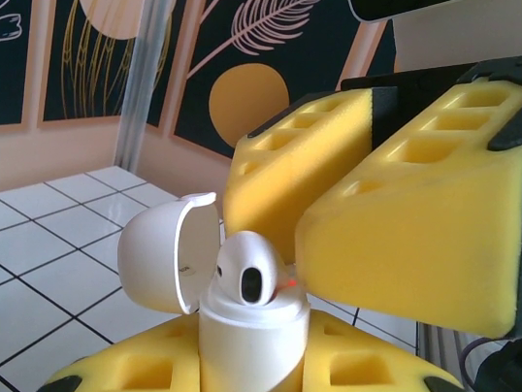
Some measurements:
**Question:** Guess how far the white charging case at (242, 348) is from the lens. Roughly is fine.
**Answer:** Depth: 0.06 m.

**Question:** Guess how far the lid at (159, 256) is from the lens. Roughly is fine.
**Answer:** Depth: 0.07 m.

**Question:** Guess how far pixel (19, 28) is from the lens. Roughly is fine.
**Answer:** Depth: 0.56 m.

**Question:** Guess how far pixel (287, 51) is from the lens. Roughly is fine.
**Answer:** Depth: 0.73 m.

